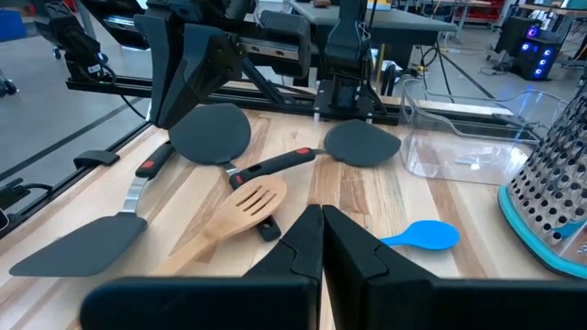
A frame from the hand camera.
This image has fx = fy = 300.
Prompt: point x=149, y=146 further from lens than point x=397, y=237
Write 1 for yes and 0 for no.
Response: 1

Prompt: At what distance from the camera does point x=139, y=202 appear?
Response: 38 cm

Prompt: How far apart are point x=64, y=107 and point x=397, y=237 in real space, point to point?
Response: 320 cm

